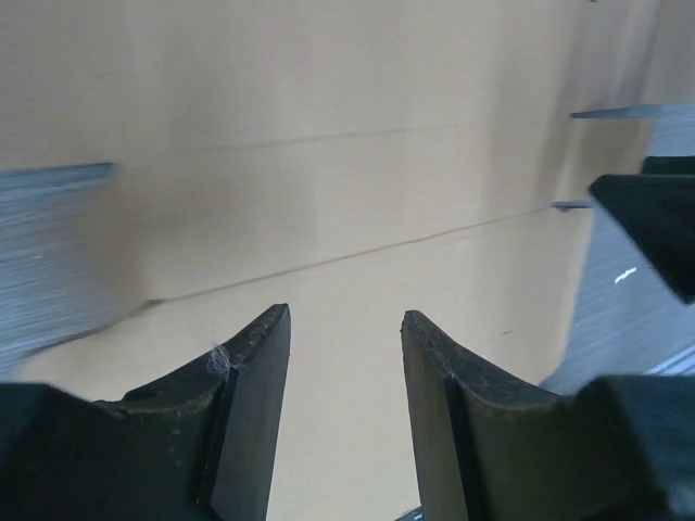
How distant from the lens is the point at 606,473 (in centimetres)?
3.6

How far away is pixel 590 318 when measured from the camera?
0.383 meters

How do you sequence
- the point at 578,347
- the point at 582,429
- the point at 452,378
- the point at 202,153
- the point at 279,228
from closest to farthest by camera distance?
the point at 582,429 < the point at 452,378 < the point at 202,153 < the point at 279,228 < the point at 578,347

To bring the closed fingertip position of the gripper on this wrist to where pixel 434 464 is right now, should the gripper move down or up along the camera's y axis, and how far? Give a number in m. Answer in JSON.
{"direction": "down", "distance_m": 0.026}

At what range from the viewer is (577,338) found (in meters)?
0.384

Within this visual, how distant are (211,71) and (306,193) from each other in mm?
64

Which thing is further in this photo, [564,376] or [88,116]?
[564,376]

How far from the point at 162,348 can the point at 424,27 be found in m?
0.189

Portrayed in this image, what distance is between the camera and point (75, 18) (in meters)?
0.134

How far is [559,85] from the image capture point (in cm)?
25.2

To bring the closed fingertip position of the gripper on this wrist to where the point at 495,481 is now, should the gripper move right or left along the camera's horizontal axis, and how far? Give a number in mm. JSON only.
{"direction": "right", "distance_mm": 23}

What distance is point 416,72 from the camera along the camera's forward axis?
0.660 feet

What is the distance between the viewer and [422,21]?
19.3cm

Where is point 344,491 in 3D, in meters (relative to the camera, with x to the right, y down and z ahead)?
(-0.002, 0.162, 0.298)

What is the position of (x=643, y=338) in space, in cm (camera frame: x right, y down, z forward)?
(32.4, 8.3, 46.1)

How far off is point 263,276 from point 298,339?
0.145 feet

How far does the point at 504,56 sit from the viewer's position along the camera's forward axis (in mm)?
223

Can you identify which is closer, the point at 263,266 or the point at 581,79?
the point at 263,266

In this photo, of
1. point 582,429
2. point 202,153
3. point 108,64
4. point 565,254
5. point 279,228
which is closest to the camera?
point 582,429

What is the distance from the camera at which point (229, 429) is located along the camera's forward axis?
78 millimetres

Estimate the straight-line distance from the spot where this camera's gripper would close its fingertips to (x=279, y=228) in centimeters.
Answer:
6.5

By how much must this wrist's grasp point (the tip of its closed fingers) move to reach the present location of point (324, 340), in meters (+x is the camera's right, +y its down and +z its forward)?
(-0.011, 0.026, 0.086)

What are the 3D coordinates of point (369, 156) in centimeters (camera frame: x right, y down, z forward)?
(1.1, -5.1, 20.6)

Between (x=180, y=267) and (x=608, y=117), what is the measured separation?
0.288 m

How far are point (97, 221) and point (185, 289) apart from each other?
4.5 cm

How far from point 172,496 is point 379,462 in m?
0.274

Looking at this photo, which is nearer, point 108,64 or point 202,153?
point 108,64
